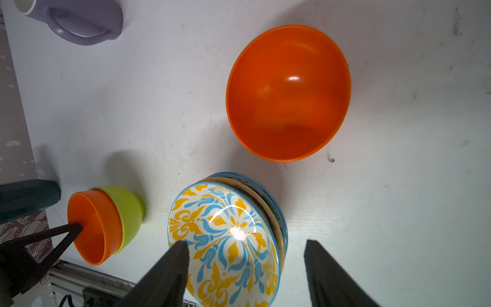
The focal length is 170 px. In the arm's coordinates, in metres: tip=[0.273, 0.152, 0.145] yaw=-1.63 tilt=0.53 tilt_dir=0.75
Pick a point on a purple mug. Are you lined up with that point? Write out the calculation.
Purple mug: pixel (86, 22)
Where the gripper would land: (288, 183)
Gap right in the image: about -0.290 m
Gap up in the image: about 0.209 m
Image right, in the arm's axes = (cos(yaw), sin(yaw)) = (cos(-1.63), sin(-1.63)) = (-0.059, -0.998)
Image up, in the arm's axes = (-sin(yaw), cos(yaw)) = (0.998, -0.059)
Move = gap right * image right + gap up * image up = -0.290 * (-0.059, -0.998) + 0.209 * (0.998, -0.059) = (0.226, 0.277) m
Target = tip + move = (0.273, 0.152) + (0.226, 0.277) = (0.499, 0.429) m
Distance to move = sqrt(0.226^2 + 0.277^2) = 0.357 m
Lined up (within 0.02 m)? 0.357 >= 0.02, so no
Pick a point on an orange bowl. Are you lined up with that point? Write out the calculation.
Orange bowl: pixel (289, 86)
Where the gripper would land: (288, 183)
Gap right in the image: about 0.000 m
Gap up in the image: about 0.108 m
Image right, in the arm's axes = (cos(yaw), sin(yaw)) = (cos(-1.63), sin(-1.63)) = (-0.059, -0.998)
Image up, in the arm's axes = (-sin(yaw), cos(yaw)) = (0.998, -0.059)
Move = gap right * image right + gap up * image up = 0.000 * (-0.059, -0.998) + 0.108 * (0.998, -0.059) = (0.108, -0.006) m
Target = tip + move = (0.273, 0.152) + (0.108, -0.006) = (0.381, 0.146) m
Distance to move = sqrt(0.108^2 + (-0.006)^2) = 0.108 m
Lined up (within 0.02 m)? 0.108 >= 0.02, so no
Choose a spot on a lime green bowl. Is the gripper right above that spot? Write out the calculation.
Lime green bowl: pixel (128, 201)
Where the gripper would land: (288, 183)
Gap right in the image: about -0.258 m
Gap up in the image: about -0.050 m
Image right, in the arm's axes = (cos(yaw), sin(yaw)) = (cos(-1.63), sin(-1.63)) = (-0.059, -0.998)
Image up, in the arm's axes = (-sin(yaw), cos(yaw)) = (0.998, -0.059)
Move = gap right * image right + gap up * image up = -0.258 * (-0.059, -0.998) + (-0.050) * (0.998, -0.059) = (-0.035, 0.260) m
Target = tip + move = (0.273, 0.152) + (-0.035, 0.260) = (0.238, 0.412) m
Distance to move = sqrt((-0.035)^2 + 0.260^2) = 0.262 m
Lined up (within 0.02 m)? 0.262 >= 0.02, so no
